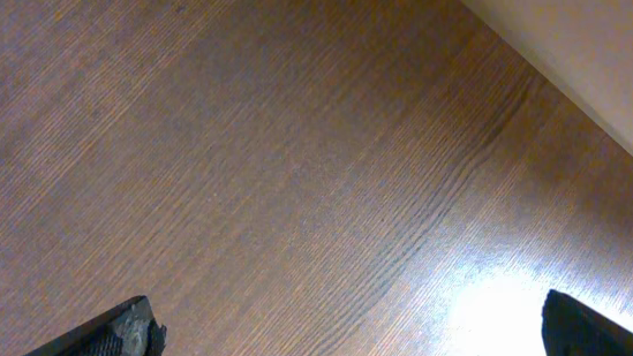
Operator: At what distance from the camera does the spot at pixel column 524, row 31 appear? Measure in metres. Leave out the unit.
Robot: 0.349
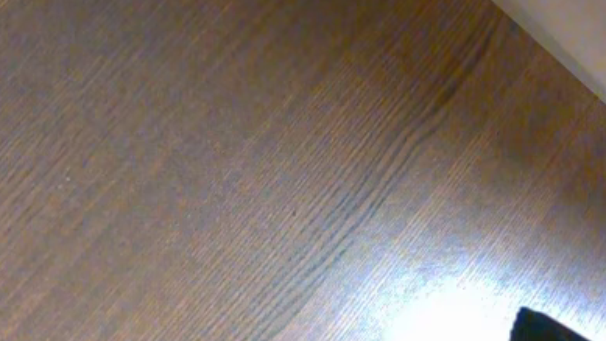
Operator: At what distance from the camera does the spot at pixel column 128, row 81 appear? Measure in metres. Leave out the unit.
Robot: 0.319
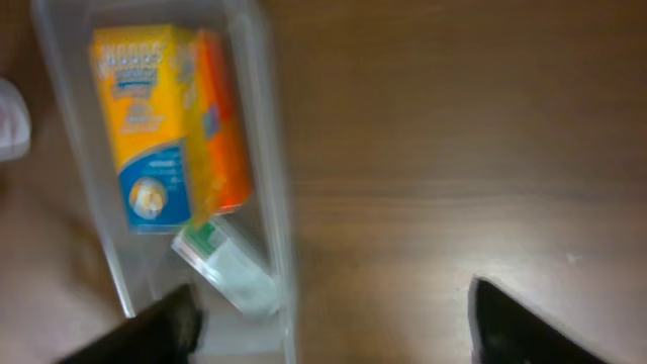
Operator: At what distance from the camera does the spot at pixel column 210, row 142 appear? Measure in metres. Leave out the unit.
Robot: 0.267
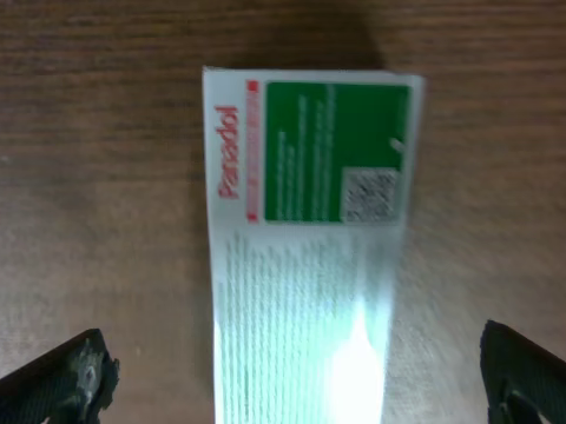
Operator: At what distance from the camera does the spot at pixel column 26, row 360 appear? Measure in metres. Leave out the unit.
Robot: 0.136
